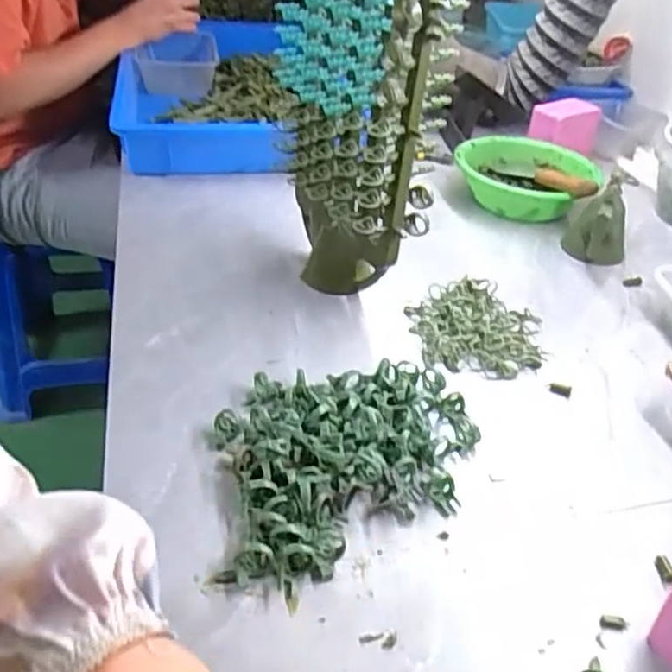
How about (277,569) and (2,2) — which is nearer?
(277,569)

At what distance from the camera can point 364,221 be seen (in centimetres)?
64.6

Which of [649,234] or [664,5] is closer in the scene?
[649,234]

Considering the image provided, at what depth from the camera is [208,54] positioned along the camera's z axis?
1.321 m

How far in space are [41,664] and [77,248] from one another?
1.054 meters

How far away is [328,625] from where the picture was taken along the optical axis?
0.440 m

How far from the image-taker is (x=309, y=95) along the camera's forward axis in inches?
26.75

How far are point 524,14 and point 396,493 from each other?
1321 mm

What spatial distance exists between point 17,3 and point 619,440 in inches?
43.39

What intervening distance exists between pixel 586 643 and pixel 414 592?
0.116 metres

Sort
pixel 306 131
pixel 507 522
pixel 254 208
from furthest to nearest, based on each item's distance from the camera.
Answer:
pixel 254 208
pixel 306 131
pixel 507 522

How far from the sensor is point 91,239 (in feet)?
3.832

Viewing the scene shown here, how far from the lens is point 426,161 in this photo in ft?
3.433

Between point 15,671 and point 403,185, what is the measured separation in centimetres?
48.6

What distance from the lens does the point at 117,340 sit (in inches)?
25.72

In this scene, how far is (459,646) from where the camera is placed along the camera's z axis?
432mm

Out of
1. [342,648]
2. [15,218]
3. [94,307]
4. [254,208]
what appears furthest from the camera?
[94,307]

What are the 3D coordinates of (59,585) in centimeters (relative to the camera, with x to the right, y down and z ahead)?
(-10.2, 9.2, 25.8)

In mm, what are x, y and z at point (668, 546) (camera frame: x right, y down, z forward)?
(251, 158, 502)

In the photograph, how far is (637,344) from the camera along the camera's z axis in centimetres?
69.7

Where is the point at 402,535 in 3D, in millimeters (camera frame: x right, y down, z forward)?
(49, 145, 497)

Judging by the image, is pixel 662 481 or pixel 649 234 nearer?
pixel 662 481

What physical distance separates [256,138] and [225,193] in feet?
0.281
